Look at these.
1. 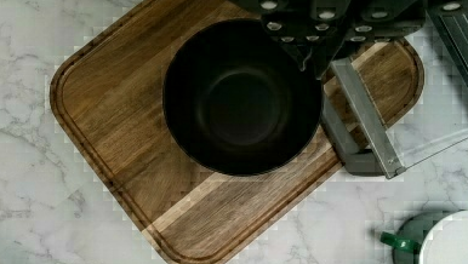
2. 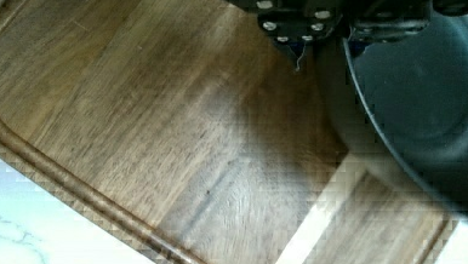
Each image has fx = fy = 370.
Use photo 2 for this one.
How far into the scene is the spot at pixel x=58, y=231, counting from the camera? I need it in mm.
Its depth is about 226 mm.
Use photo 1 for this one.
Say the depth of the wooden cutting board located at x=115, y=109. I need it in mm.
457 mm or so.
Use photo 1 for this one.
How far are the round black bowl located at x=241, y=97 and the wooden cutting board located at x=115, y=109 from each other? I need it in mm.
Straight line: 154 mm.
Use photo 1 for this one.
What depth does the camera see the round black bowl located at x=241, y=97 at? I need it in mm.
It's 448 mm away.
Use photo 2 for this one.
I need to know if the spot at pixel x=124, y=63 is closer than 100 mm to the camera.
no
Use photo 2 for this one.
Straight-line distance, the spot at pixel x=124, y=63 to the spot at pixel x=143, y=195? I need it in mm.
Roughly 78 mm.
